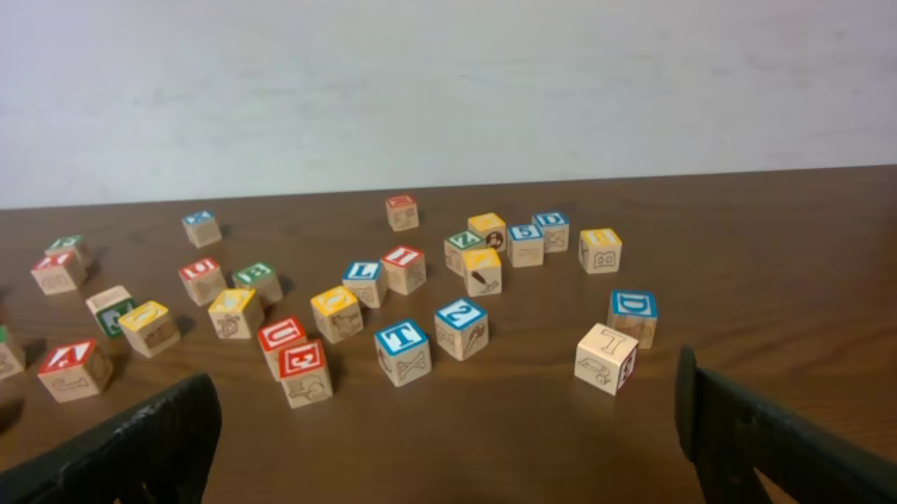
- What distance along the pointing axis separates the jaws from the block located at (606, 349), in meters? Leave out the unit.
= 0.173
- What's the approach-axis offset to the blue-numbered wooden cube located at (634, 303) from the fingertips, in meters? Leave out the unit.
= 0.219
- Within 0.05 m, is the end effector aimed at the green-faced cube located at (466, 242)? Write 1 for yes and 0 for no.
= 0
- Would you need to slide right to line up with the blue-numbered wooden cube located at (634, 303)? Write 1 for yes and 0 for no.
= 1
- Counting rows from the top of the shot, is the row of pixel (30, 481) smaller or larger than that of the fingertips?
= larger
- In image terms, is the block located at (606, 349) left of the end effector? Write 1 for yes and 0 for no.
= 0
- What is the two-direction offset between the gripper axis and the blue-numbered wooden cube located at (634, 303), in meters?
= right 0.139 / down 0.104
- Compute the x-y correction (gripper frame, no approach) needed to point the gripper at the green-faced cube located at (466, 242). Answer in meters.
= right 0.018 / down 0.101
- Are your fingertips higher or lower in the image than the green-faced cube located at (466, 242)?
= lower
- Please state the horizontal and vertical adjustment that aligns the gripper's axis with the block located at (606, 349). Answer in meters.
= right 0.105 / down 0.112
